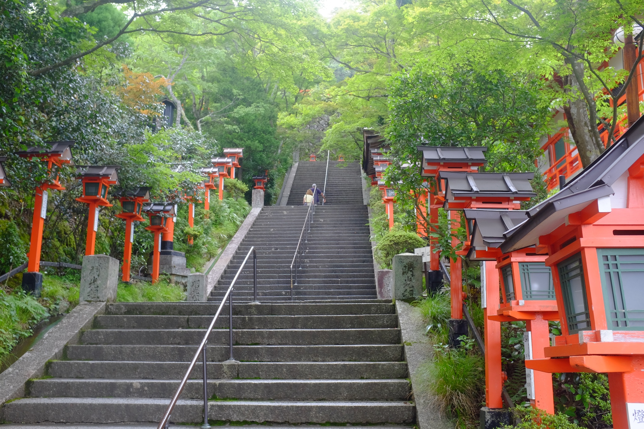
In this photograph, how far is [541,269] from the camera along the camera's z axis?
146 inches

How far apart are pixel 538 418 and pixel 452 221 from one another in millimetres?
2906

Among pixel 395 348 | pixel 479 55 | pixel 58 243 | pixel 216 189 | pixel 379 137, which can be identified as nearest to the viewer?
pixel 395 348

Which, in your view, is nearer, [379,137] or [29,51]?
[29,51]

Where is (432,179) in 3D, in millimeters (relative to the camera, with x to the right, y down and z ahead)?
(1521, -480, 6711)

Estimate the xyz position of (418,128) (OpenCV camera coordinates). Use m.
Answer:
(1.54, -1.38, 7.80)

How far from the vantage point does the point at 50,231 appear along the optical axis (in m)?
9.88

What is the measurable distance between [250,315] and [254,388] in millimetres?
1718

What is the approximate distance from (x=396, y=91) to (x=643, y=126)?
235 inches

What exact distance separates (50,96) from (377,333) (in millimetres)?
6598

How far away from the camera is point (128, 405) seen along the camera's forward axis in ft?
16.0

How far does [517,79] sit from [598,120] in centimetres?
214

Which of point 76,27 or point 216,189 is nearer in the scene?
point 76,27

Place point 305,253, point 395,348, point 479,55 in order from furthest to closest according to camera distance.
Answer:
point 305,253, point 479,55, point 395,348

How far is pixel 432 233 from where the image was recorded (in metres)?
5.86

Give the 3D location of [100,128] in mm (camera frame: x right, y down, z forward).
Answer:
(-4503, -1755, 9898)

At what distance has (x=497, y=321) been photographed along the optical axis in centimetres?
433

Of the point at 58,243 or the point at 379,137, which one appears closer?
the point at 58,243

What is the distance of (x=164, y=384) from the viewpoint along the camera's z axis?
5273mm

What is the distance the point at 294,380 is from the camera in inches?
207

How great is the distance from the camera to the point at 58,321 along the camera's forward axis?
21.7 ft

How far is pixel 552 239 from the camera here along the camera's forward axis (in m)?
2.73

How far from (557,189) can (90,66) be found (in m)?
11.6
